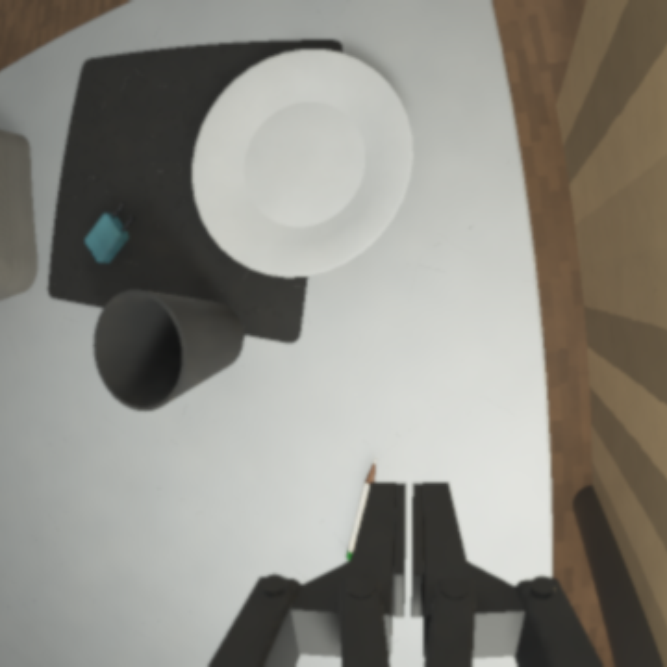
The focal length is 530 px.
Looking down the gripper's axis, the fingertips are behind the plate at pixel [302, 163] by 33.0 cm.
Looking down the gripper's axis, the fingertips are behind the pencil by 26.0 cm.
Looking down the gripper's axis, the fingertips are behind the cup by 27.5 cm.
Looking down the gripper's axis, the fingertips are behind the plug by 33.5 cm.
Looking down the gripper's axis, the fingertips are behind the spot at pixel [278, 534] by 26.6 cm.
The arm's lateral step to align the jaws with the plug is 27.6 cm left.
